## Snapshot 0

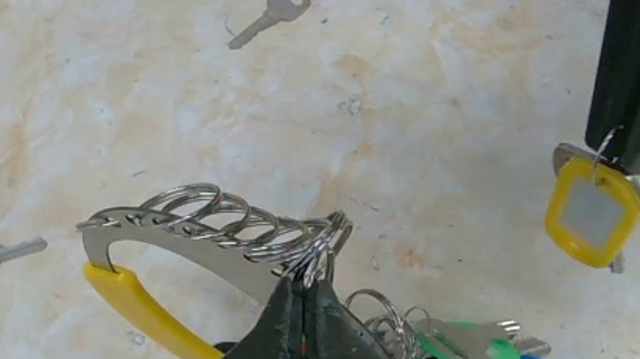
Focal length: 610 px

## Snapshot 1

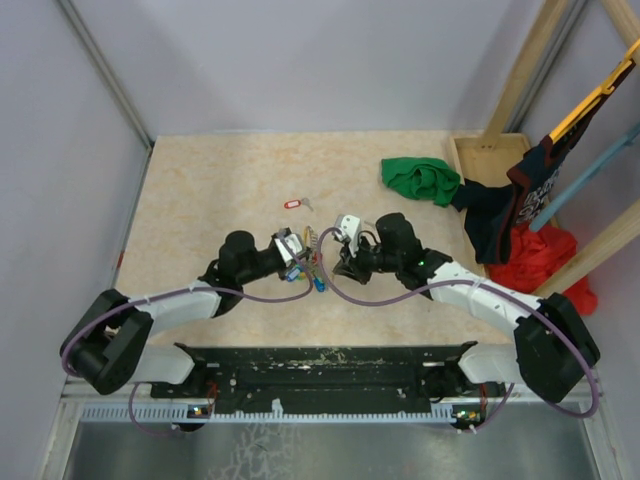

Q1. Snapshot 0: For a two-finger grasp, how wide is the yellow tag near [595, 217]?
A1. Approximately 0.021 m.

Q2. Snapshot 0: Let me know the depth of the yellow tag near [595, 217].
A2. Approximately 0.150 m.

